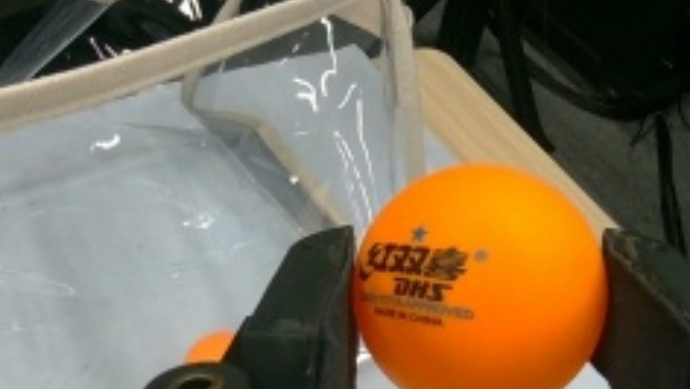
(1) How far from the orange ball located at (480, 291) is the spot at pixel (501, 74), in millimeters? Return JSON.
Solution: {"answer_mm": 1665}
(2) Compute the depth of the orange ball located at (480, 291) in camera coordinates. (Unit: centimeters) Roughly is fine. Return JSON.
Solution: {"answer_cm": 8}
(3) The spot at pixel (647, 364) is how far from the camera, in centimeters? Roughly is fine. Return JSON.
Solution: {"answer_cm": 8}
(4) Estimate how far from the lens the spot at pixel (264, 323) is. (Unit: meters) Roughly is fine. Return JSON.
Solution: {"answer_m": 0.07}
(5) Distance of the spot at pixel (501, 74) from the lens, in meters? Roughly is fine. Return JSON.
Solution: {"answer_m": 1.66}
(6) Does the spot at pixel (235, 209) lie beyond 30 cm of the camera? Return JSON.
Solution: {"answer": true}
